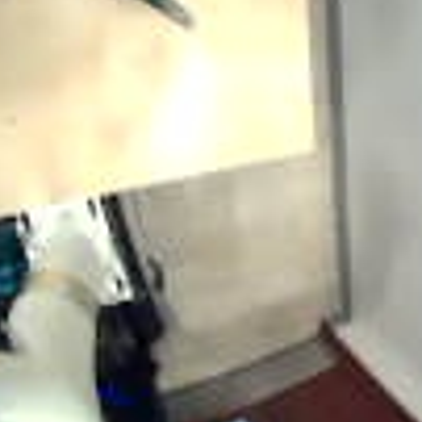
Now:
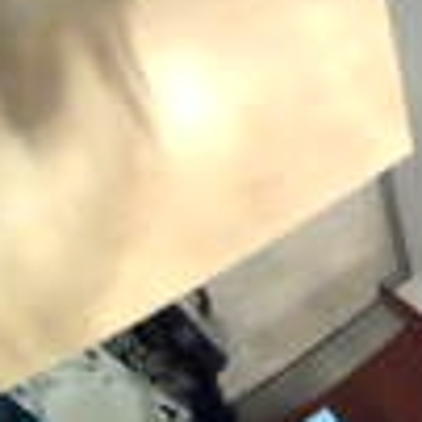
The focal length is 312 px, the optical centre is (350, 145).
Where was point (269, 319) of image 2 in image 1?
[212, 324]
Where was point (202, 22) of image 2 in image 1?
[219, 59]
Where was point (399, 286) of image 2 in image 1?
[338, 325]
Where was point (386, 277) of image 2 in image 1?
[329, 316]
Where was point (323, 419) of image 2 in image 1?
out of view
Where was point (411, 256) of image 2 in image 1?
[352, 299]
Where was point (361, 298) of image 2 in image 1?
[302, 330]
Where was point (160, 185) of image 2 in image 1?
[181, 123]
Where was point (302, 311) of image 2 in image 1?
[244, 325]
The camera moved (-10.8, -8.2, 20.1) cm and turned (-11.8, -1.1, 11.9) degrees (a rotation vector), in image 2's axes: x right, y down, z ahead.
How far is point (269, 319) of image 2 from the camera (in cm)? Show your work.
Same point in image 1: (212, 324)
Lens distortion: too large to triangulate
Estimated depth ~ 115.7 cm
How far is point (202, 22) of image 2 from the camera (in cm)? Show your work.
Same point in image 1: (219, 59)
Lens distortion: too large to triangulate
Estimated depth ~ 15.4 cm
